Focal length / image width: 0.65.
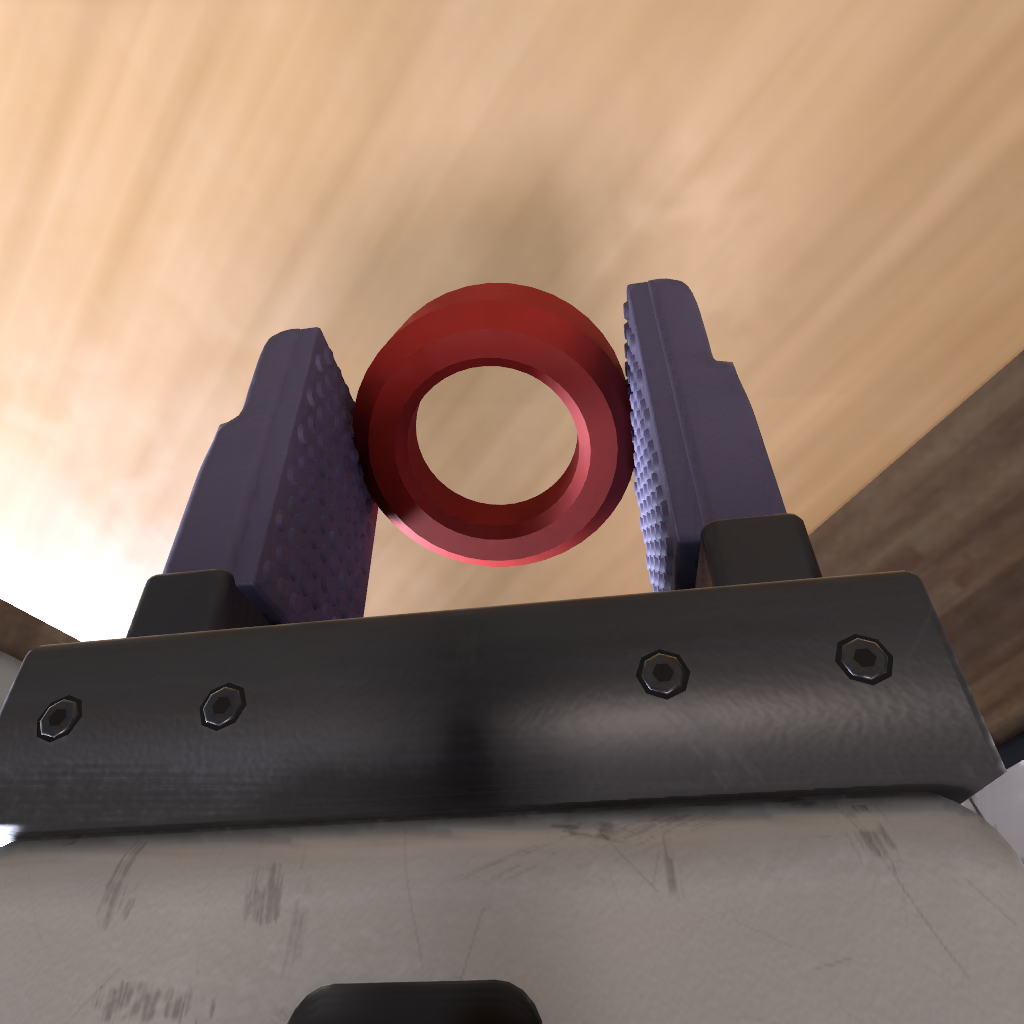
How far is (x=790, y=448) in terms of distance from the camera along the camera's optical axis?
0.25 m

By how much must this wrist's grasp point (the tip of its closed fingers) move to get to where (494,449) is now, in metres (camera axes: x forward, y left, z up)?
(0.126, 0.002, 0.000)

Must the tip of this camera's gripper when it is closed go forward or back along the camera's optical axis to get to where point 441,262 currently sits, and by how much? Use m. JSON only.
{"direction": "forward", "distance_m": 0.096}

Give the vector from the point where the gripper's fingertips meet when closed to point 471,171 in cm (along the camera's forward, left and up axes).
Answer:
(8.2, 0.8, 8.2)

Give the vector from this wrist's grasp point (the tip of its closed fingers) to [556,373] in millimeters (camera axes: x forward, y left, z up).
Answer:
(-13, -12, 0)

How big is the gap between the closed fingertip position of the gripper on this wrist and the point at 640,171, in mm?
122

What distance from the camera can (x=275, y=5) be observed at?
0.637 feet

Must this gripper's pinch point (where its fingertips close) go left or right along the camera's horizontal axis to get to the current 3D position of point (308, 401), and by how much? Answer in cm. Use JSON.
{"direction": "left", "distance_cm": 2.8}

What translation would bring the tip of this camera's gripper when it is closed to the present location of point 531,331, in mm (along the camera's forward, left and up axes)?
(-16, -8, 6)

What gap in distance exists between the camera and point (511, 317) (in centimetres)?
11.4

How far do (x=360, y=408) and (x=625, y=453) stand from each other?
0.161 ft

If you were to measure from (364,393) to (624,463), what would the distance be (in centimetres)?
4.9

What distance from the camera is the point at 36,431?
26.3 centimetres

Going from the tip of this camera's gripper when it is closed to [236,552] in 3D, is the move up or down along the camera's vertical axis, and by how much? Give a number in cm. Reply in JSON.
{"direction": "down", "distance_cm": 2.9}

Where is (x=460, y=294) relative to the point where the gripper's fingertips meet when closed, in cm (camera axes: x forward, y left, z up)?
(-0.6, 0.5, 1.6)

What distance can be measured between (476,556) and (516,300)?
4.9cm

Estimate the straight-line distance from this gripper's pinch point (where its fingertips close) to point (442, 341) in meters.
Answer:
0.02

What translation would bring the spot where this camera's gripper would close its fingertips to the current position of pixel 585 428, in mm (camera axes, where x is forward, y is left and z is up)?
(-8, -18, -9)

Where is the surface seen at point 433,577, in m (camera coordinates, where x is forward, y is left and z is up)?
(0.284, 0.033, -0.028)

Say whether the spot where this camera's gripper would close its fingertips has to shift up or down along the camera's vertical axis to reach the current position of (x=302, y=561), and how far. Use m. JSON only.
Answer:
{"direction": "down", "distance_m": 0.031}
